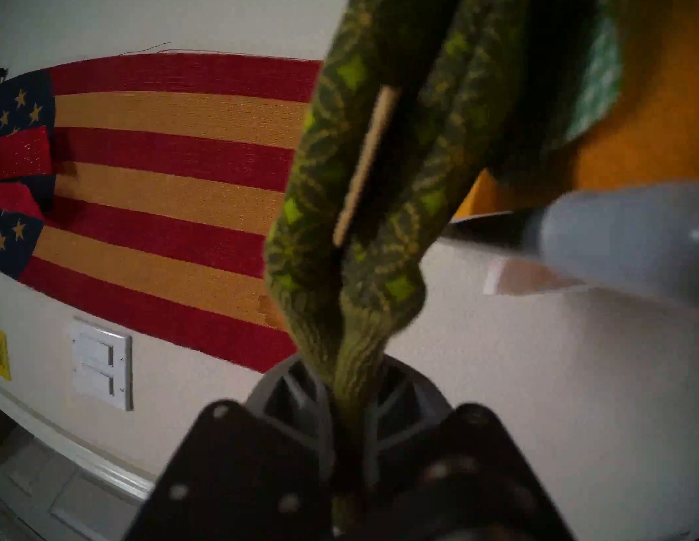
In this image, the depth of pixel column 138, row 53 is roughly 13.5 in.
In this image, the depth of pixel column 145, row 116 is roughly 13.7 in.
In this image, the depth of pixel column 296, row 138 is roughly 12.9 in.
